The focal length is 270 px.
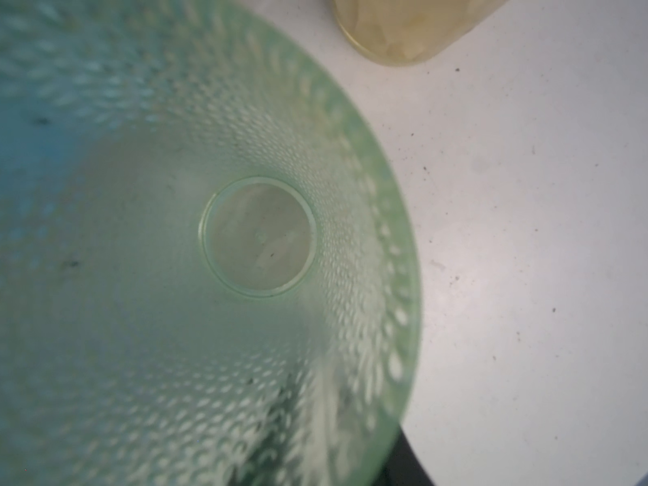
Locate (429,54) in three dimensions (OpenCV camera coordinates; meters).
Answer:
(0.040, -0.066, 0.096)

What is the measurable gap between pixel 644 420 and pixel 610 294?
0.06 meters

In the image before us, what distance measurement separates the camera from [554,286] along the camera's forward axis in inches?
4.50

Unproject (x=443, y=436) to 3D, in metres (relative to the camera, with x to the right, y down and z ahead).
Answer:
(0.054, 0.080, 0.124)

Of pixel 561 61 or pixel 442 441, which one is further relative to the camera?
pixel 442 441

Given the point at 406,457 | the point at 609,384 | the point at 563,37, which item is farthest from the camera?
the point at 609,384

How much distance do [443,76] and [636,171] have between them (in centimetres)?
9.1

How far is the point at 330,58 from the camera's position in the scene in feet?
0.33

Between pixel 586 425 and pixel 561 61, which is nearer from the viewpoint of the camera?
pixel 561 61

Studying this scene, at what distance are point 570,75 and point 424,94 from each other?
0.06 metres

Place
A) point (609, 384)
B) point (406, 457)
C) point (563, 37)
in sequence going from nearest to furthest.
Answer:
point (406, 457), point (563, 37), point (609, 384)

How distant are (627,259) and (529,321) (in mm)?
49

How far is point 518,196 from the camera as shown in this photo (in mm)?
109

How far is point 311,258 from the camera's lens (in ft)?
0.36

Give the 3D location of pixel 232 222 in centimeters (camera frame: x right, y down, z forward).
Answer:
(-3.6, -0.8, 10.9)

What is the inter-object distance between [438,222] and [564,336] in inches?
2.95

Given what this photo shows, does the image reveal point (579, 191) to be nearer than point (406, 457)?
No

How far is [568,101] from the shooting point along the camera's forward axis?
0.10 m

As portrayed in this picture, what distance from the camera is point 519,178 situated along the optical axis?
0.11 m

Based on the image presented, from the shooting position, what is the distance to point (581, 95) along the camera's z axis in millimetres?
103

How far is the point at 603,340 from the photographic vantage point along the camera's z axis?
11.8cm

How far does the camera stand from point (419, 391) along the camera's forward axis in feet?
0.40

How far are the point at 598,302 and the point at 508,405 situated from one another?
0.190 feet
